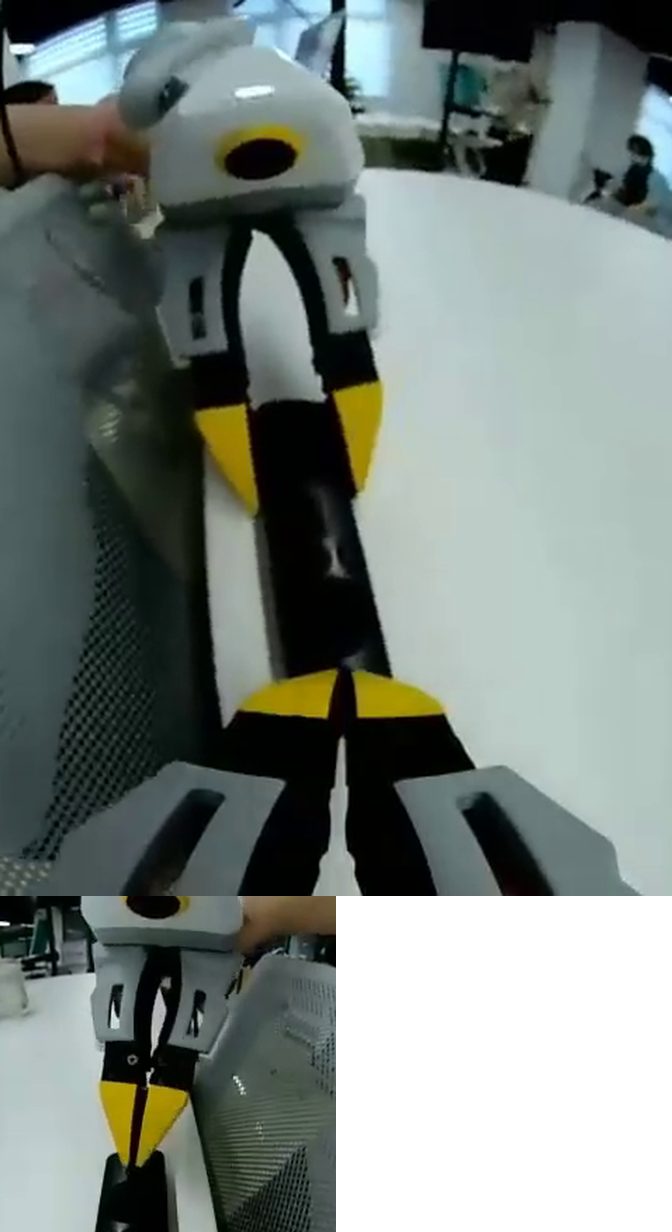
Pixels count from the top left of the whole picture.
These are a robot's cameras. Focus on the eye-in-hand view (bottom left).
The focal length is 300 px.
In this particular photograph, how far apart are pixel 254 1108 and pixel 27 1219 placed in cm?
17.8

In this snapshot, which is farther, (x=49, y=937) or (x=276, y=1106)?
(x=49, y=937)

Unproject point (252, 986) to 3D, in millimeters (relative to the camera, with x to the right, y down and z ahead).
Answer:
(82, -80, 280)

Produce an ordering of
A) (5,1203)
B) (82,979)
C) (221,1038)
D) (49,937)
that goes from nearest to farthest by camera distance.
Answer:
(5,1203) → (221,1038) → (82,979) → (49,937)

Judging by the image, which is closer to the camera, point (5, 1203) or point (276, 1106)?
point (5, 1203)

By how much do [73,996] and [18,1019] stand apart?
9.94 inches

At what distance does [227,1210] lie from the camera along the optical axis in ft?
0.62

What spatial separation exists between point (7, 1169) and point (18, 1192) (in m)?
0.03

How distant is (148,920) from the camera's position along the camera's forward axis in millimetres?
139

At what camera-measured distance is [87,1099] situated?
0.27 metres

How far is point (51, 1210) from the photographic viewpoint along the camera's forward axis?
14.7 centimetres

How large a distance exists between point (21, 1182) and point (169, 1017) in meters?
0.14

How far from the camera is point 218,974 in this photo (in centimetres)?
15.8

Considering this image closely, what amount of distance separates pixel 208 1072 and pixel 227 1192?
128 millimetres

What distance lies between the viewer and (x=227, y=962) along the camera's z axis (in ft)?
0.52

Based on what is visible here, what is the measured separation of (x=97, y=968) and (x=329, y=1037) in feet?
0.51

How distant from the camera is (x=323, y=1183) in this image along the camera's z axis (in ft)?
0.48

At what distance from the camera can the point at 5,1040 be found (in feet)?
1.49

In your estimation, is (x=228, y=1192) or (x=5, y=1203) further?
(x=228, y=1192)

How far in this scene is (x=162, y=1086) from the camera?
15.2cm

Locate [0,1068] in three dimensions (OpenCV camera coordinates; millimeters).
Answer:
(-212, -6, 342)

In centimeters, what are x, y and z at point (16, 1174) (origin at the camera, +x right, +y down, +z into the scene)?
(-10.3, 7.0, 17.2)

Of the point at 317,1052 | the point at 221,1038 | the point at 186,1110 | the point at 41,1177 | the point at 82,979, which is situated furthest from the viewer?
the point at 82,979
